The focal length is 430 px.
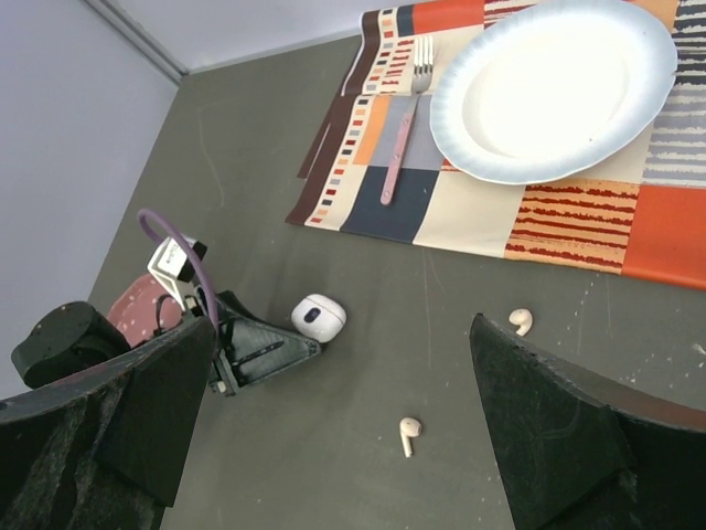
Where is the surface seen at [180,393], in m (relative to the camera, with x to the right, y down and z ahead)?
(-0.048, 0.035, 0.119)

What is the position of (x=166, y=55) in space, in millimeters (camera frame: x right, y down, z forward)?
(-350, -398, 801)

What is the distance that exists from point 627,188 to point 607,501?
364 millimetres

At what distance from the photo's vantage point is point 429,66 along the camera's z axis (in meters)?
0.516

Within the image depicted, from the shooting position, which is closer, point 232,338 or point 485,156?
point 232,338

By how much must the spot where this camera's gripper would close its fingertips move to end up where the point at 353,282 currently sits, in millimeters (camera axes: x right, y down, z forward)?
(5, -6, 313)

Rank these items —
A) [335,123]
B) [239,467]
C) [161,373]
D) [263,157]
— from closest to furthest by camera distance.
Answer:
[161,373] → [239,467] → [335,123] → [263,157]

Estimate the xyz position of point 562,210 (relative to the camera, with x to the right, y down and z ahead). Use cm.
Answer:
(18.5, -5.2, 38.1)

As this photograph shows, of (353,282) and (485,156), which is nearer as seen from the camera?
(485,156)

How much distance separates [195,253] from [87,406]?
0.332 m

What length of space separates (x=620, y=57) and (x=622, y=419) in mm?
423

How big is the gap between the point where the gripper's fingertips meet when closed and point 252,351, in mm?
252

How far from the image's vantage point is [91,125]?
720mm

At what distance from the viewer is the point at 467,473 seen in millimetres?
344

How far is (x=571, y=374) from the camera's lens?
95 millimetres

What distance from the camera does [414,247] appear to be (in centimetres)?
44.3

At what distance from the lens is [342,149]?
1.777 ft

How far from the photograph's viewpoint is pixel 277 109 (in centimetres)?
63.7

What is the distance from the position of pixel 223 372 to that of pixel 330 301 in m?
0.128

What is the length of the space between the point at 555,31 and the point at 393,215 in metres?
0.240

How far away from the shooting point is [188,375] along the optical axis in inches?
4.92

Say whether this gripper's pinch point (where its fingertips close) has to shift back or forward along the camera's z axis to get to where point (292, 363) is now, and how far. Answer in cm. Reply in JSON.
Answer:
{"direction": "forward", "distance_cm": 23.6}

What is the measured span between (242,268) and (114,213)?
37.1 cm

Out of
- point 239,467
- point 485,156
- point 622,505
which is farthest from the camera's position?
point 239,467

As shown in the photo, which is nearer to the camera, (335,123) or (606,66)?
(606,66)

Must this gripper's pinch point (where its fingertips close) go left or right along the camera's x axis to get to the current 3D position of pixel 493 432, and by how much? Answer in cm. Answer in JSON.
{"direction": "right", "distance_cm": 4.5}

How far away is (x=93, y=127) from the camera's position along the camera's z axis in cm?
72.4
